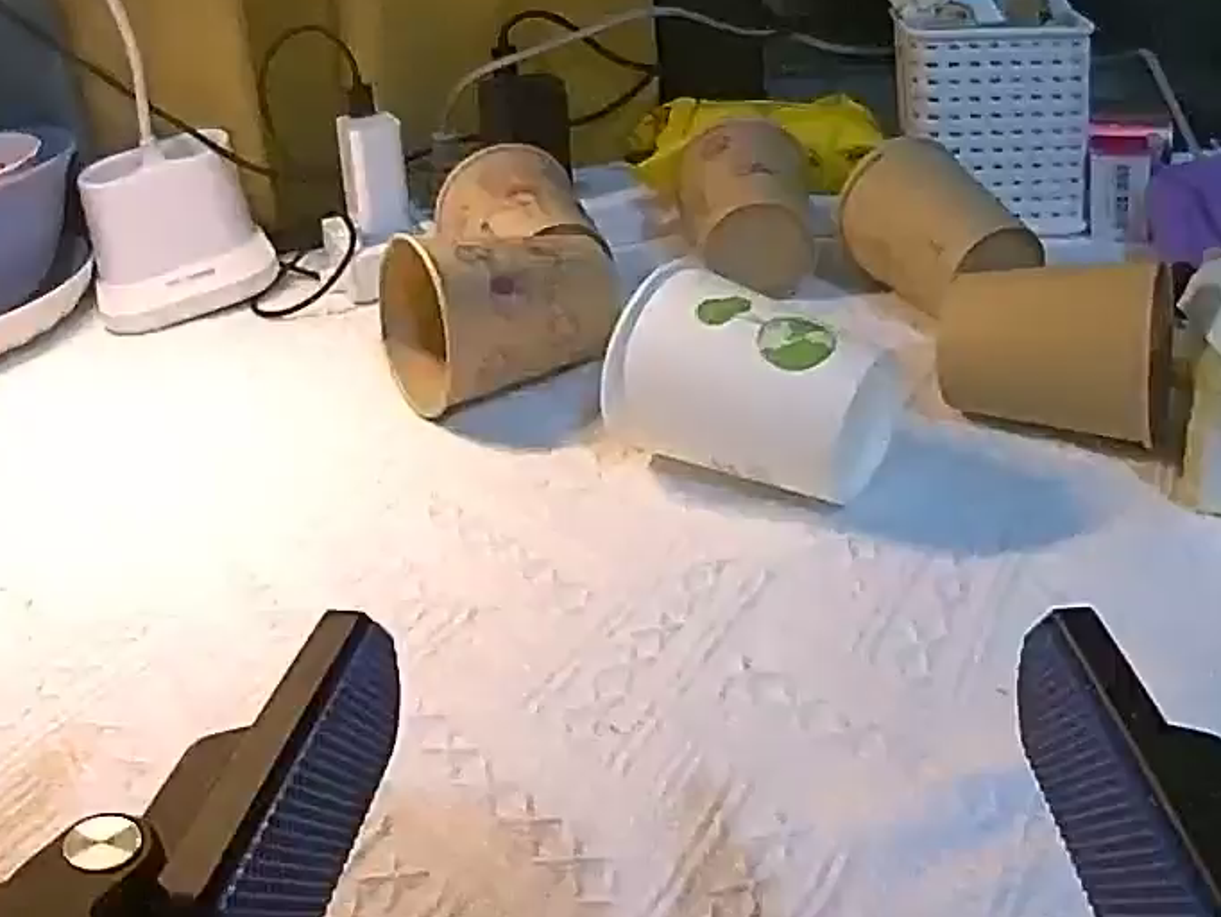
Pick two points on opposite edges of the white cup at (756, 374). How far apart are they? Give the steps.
True size ≈ 5.9 cm
Edges: (717, 470), (786, 302)
Size in pixels = sqrt((786 - 717)^2 + (470 - 302)^2) = 182 px
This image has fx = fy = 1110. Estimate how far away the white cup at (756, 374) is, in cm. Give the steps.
Depth = focal length * true size / size in pixels = 1110 * 5.9 / 182 = 36.0 cm
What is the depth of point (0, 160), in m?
0.540
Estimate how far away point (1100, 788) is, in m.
0.090
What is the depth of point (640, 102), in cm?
65.1
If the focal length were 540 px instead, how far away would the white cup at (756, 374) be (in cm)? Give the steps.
Depth = focal length * true size / size in pixels = 540 * 5.9 / 182 = 17.5 cm
